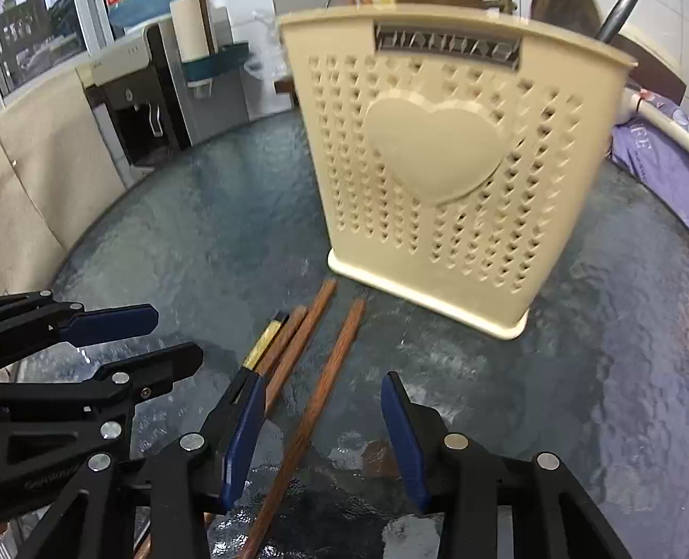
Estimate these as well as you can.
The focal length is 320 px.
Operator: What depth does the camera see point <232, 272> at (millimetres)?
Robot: It's roughly 221 millimetres from the lens.
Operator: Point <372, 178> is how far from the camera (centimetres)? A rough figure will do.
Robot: Point <372, 178> sits about 15 centimetres away.
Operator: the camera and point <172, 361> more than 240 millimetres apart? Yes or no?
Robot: No.
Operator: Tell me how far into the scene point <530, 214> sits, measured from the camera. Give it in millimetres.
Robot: Around 114 millimetres.
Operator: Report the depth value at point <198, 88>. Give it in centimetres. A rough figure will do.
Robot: The camera is 62 centimetres from point <198, 88>.
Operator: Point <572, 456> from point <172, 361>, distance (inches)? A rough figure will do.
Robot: Looks like 8 inches.
